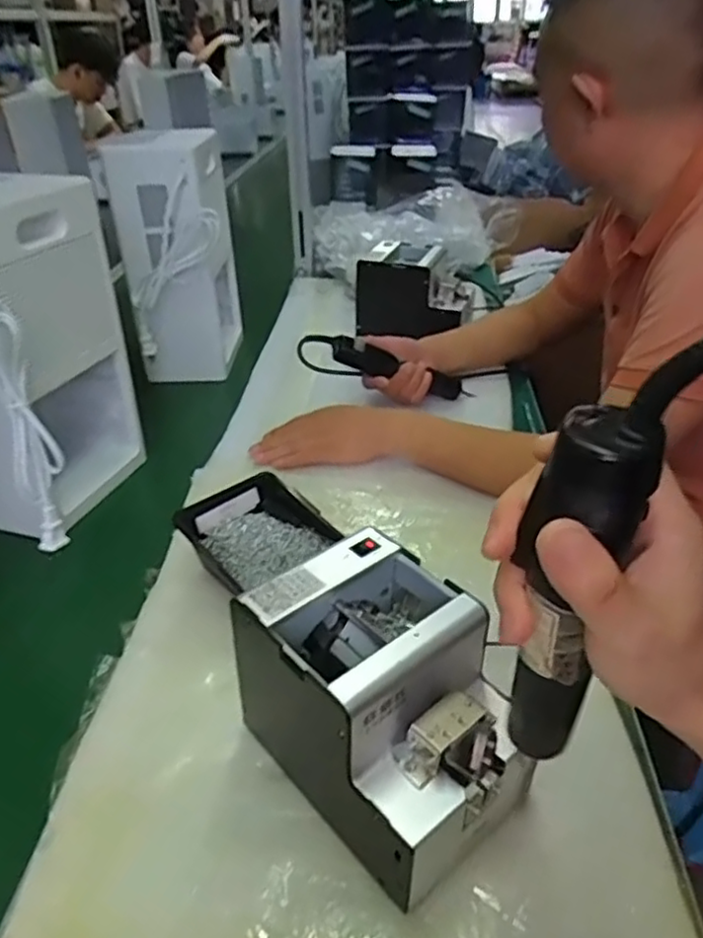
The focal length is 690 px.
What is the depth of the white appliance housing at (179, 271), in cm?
109.1
